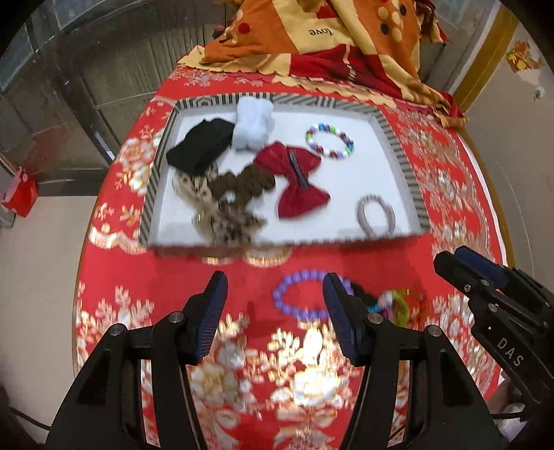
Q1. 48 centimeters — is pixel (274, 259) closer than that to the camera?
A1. yes

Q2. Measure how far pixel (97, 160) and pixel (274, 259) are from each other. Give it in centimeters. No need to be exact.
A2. 138 centimeters

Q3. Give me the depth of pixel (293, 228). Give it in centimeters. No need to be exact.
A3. 23 centimeters

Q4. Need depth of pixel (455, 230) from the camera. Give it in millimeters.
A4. 260 millimeters

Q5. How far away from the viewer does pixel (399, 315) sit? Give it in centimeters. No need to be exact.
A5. 20 centimeters

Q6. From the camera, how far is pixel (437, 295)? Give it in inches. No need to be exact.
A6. 9 inches

